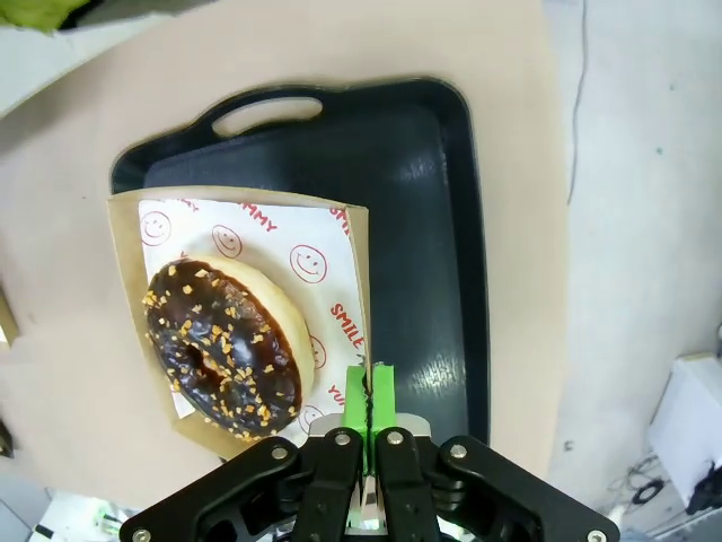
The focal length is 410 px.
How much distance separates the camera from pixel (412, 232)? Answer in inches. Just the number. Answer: 12.5
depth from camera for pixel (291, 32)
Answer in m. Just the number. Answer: 0.265
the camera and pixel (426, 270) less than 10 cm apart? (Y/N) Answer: N
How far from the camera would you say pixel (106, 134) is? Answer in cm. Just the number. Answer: 29.7
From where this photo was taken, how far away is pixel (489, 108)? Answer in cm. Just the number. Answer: 28.1
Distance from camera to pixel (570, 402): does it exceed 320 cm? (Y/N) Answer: N
